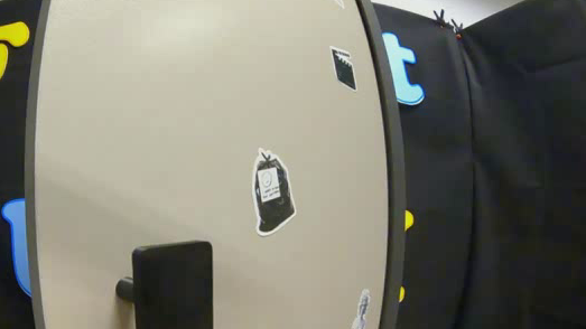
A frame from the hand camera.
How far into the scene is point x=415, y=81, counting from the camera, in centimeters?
About 103.6 centimeters.

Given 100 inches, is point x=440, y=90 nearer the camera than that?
Yes

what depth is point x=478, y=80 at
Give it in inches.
Maybe 41.6 inches.

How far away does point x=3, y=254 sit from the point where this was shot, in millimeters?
Looks like 650 millimeters.

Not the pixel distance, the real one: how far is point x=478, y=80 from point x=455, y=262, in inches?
approx 25.4 inches

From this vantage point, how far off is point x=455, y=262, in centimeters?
That's 98.4 centimeters.

